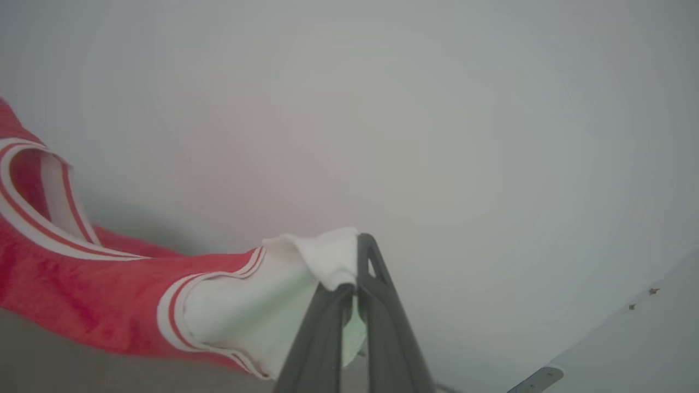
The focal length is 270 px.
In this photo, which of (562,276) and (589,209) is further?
(562,276)

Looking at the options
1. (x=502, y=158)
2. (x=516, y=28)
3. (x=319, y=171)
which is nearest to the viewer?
(x=516, y=28)

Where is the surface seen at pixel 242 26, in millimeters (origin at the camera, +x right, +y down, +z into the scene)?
(-109, -175, 275)

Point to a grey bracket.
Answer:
(538, 379)

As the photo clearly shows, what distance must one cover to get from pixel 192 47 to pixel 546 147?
393mm

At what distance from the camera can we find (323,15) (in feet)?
0.845

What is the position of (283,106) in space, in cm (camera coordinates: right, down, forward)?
(-7.3, -10.2, 30.6)

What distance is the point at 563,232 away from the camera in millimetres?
311

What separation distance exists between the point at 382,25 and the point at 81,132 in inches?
18.70

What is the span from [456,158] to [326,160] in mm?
149

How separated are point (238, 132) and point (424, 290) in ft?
1.117

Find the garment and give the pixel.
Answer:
[82,273]

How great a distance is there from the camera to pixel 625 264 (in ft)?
1.066

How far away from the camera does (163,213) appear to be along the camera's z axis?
439 mm

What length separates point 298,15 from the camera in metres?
0.261

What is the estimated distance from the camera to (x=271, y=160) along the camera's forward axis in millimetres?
346

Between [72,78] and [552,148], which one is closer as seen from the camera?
[552,148]

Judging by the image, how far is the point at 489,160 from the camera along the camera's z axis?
28.8 centimetres

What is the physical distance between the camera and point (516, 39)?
242 mm
